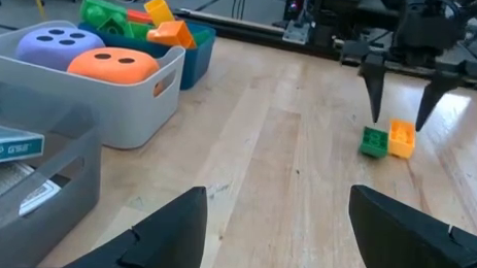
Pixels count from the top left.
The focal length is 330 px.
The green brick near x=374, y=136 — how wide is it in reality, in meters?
Just about 0.029 m.

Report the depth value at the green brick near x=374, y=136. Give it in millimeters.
426 mm, roughly.

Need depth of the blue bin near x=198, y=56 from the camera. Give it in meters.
Depth: 0.493 m.

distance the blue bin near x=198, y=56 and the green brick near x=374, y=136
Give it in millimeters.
That's roughly 272 mm.

